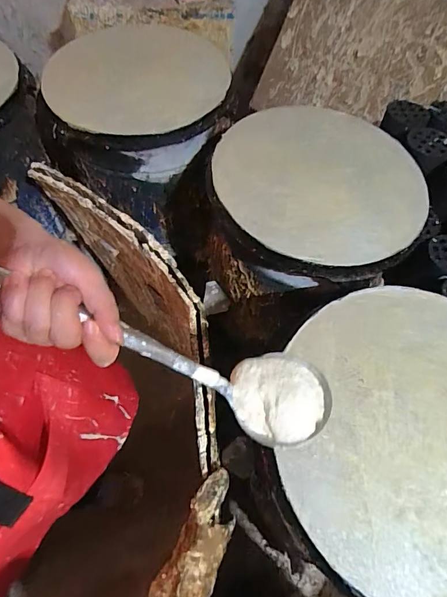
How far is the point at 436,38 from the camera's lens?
103.3 centimetres

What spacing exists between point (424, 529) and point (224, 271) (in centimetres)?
53.1

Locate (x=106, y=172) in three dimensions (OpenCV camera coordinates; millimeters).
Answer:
(-252, -280, 837)

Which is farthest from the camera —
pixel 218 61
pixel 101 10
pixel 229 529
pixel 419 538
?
pixel 101 10

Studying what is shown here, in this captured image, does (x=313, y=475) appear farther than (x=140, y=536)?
No

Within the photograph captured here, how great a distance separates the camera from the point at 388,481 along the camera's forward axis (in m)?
0.448

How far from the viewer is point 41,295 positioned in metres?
0.270

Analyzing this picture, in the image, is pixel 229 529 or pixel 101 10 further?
pixel 101 10

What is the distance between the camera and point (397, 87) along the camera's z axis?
3.712ft

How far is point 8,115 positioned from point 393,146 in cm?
77.3

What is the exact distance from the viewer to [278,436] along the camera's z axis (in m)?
0.361

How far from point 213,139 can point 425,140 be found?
18.94 inches

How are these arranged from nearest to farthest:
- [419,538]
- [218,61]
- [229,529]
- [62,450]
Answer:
[419,538]
[229,529]
[62,450]
[218,61]

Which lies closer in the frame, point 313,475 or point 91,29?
point 313,475

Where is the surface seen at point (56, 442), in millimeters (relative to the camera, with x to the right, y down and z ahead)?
(-223, 189, 543)

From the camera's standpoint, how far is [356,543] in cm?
42.7

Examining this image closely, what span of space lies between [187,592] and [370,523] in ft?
0.731

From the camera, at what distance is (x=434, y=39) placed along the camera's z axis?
1043mm

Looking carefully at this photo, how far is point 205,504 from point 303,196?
0.487 meters

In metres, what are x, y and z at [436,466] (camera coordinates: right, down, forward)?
(0.247, 0.189, 0.453)

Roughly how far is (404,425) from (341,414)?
75 millimetres

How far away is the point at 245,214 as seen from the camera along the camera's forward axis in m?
0.624

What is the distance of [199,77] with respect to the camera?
2.790 feet
